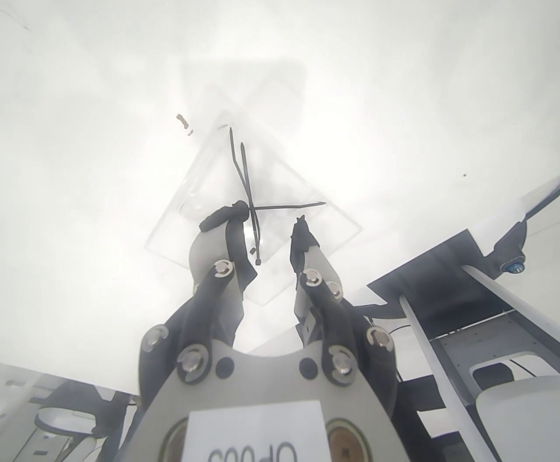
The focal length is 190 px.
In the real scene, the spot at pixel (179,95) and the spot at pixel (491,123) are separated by 18.5 centimetres, point to point.
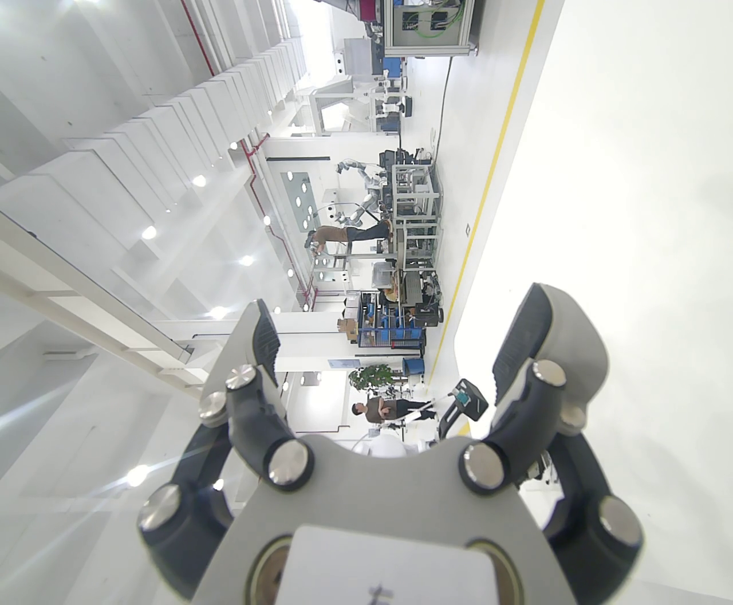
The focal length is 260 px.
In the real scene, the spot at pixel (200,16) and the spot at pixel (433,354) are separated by 636.5 centimetres, point to point.
